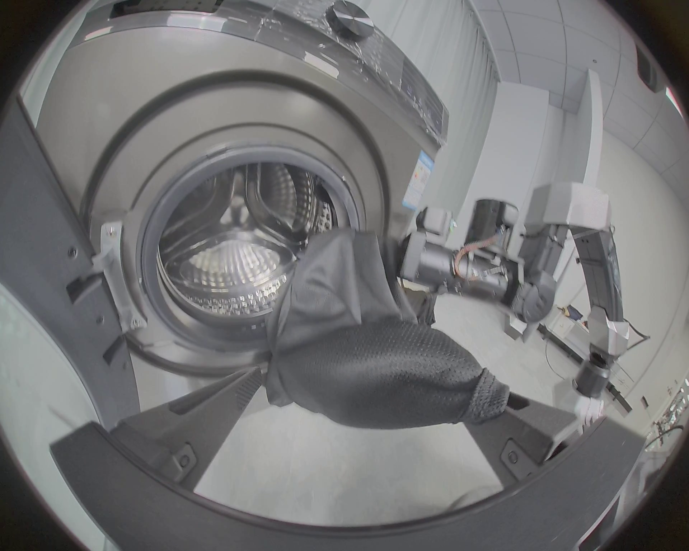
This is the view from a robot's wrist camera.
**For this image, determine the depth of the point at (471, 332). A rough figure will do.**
119 centimetres

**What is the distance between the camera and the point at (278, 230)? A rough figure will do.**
53 centimetres

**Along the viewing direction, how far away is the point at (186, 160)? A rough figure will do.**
12 centimetres

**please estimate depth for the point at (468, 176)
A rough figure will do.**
179 centimetres

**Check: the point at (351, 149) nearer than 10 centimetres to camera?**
no

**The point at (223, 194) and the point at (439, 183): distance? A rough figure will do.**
166 centimetres

